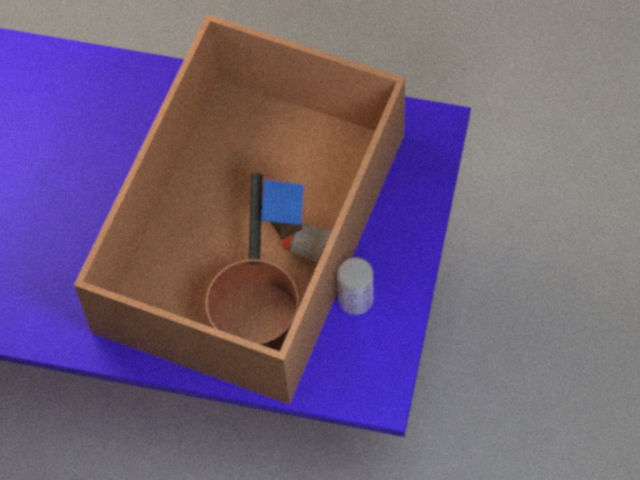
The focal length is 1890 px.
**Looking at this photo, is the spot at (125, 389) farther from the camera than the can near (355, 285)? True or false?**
true

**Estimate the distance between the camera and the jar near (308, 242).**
3.52 m

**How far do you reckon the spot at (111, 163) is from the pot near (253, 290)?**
0.40 m

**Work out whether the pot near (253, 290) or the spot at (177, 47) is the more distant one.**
the spot at (177, 47)

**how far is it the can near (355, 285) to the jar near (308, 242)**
0.16 m

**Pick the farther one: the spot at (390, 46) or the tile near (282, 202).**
the spot at (390, 46)

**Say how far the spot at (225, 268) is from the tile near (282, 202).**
0.16 m

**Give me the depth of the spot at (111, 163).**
3.68 m

